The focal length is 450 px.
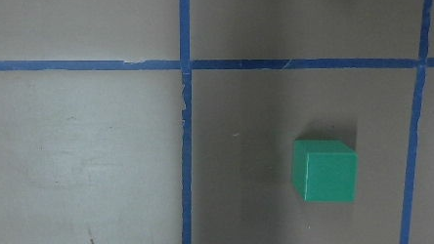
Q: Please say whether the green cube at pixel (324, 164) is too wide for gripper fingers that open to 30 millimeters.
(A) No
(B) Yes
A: (B)
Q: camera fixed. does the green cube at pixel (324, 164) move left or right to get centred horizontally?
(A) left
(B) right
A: (A)
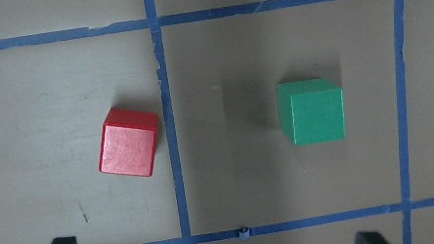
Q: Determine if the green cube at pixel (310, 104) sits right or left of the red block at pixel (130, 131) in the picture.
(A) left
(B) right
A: (B)
